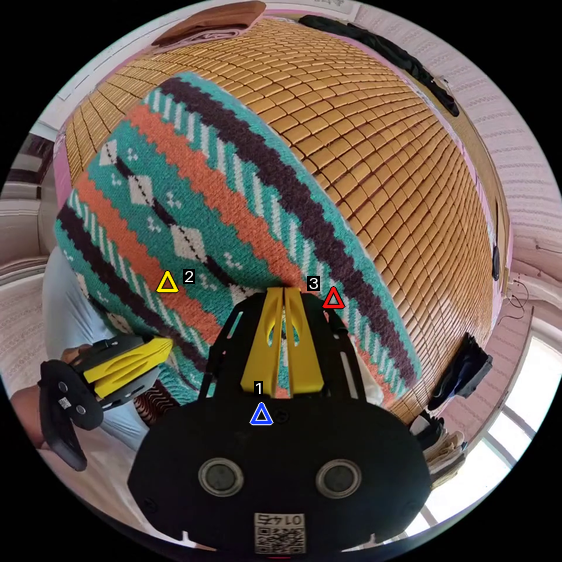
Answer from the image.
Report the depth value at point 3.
14.6 centimetres
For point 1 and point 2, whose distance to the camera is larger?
Point 2
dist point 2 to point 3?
14.8 centimetres
